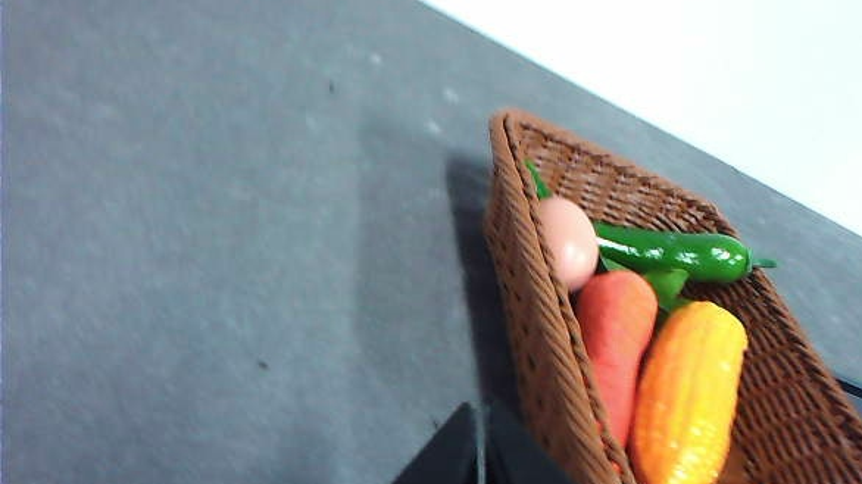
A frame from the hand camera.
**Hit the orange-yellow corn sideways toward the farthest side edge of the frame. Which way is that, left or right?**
Left.

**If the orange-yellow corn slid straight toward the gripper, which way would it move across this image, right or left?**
Left.

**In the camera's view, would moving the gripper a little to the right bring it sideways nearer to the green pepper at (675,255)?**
Yes.

